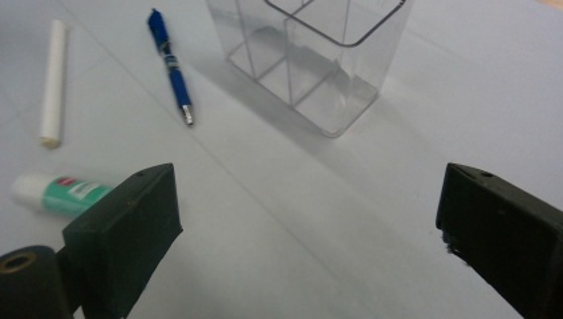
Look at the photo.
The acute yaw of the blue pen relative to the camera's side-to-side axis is 65°.
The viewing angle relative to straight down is 26°.
